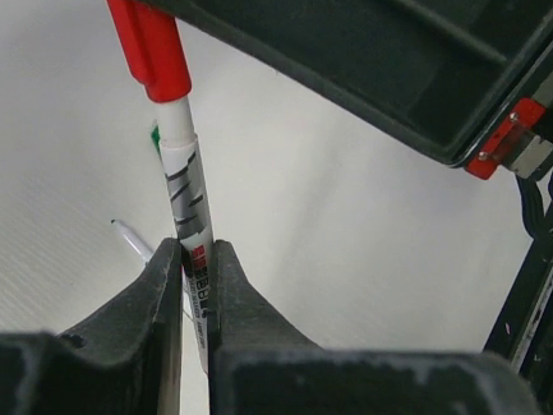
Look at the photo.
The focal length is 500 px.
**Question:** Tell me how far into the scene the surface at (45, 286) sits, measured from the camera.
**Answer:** 0.270 m.

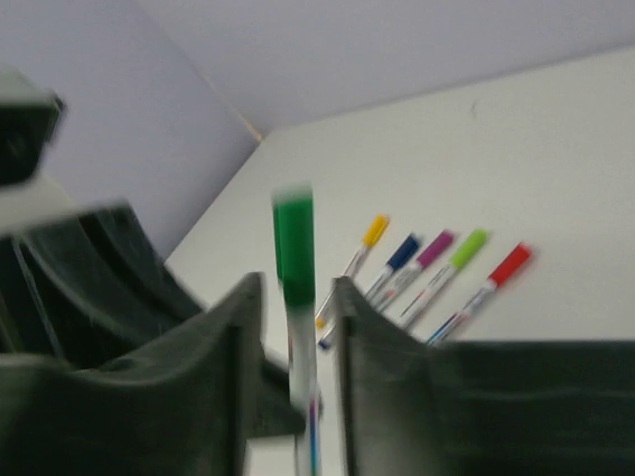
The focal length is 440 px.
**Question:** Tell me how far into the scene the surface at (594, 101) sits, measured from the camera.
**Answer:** 0.417 m.

